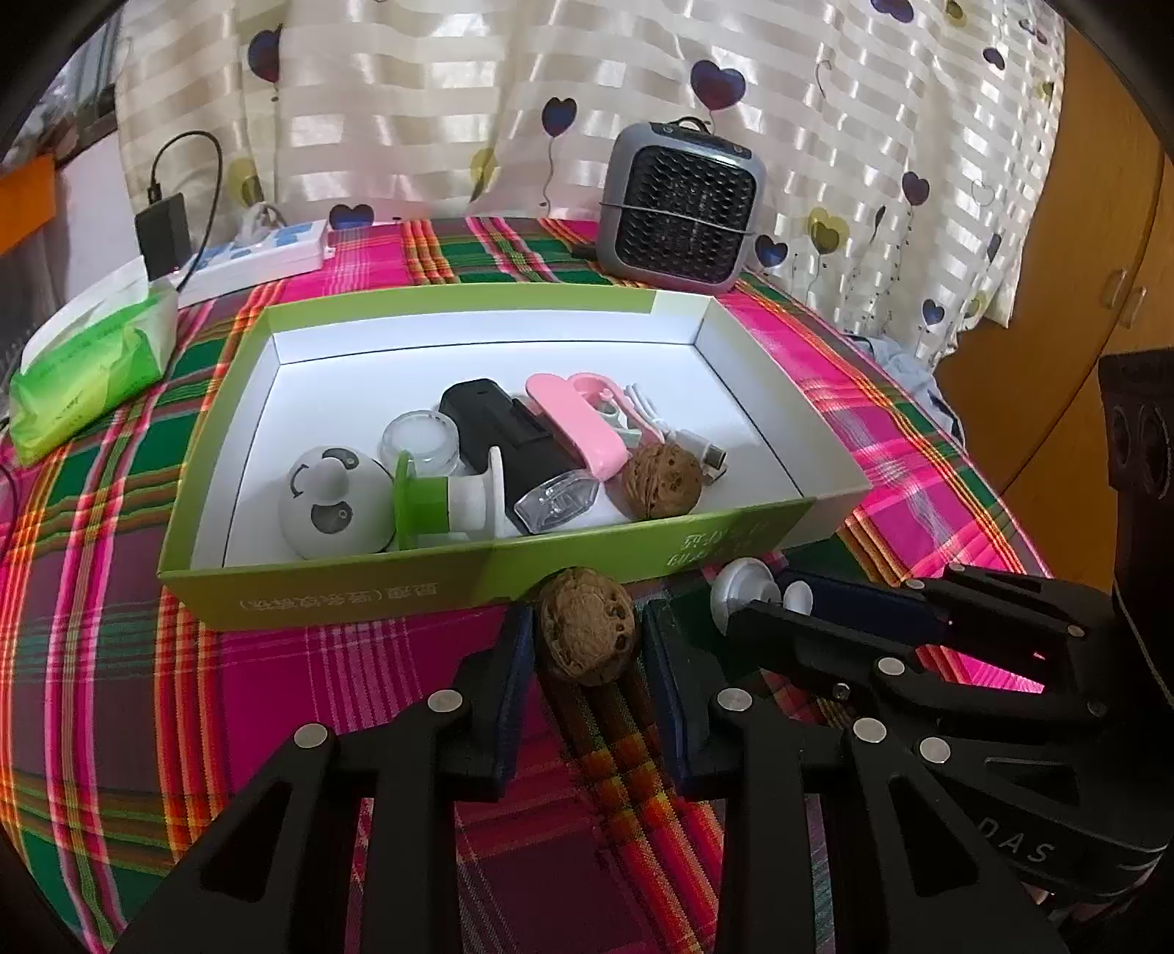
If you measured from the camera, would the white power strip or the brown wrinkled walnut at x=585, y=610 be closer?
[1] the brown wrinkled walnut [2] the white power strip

1

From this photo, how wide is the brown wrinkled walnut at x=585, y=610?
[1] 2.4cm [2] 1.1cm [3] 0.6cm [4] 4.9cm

1

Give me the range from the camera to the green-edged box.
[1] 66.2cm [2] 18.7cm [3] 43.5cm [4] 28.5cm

2

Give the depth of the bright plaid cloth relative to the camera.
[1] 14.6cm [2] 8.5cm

2

